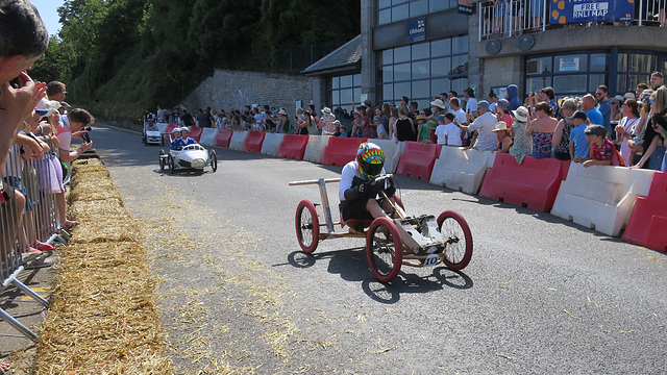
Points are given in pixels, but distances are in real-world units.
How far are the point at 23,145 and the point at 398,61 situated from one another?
21610 millimetres

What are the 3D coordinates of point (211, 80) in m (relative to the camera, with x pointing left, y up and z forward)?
(10.21, 8.91, 44.06)

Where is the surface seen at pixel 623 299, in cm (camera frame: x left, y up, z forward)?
(-258, -100, 470)

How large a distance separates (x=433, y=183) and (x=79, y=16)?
69153mm

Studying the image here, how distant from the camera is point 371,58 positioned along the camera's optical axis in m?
26.1

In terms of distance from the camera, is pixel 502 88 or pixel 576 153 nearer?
pixel 576 153

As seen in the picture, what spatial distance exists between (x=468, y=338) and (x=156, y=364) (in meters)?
2.20

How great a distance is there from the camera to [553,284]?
16.7ft

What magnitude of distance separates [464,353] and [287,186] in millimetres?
8364

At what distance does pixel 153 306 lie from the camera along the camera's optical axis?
3746mm

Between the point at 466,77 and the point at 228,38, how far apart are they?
2361 cm

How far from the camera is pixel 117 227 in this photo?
19.2ft

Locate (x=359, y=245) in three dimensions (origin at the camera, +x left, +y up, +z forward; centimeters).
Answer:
(-33, -74, 676)

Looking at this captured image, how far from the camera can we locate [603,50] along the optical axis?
16859mm

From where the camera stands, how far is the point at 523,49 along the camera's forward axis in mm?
17703

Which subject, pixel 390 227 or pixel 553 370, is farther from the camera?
pixel 390 227

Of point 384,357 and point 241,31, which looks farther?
point 241,31

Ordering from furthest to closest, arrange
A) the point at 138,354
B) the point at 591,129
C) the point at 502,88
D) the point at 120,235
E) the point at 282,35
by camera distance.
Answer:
1. the point at 282,35
2. the point at 502,88
3. the point at 591,129
4. the point at 120,235
5. the point at 138,354

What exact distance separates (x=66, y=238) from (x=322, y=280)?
354cm

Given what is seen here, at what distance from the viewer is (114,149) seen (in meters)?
24.1

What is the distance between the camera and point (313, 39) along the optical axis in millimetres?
33062

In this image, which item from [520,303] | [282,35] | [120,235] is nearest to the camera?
[520,303]

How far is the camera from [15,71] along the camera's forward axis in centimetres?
202
